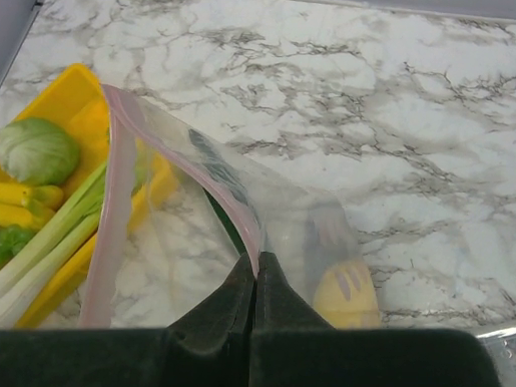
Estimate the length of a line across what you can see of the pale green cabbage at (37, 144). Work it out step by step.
Actual size ~ 8.8 cm
Edges: (37, 118), (37, 184)
Apparent size = 184 - 118 = 66 px
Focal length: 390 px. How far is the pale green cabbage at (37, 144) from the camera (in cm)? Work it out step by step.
Distance = focal length * actual size / apparent size = 390 * 8.8 / 66 = 52.0 cm
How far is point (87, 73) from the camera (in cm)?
55.0
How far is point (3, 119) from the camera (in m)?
0.645
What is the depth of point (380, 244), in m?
0.467
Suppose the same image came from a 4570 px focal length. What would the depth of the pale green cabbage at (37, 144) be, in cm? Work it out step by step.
Distance = focal length * actual size / apparent size = 4570 * 8.8 / 66 = 609.3 cm
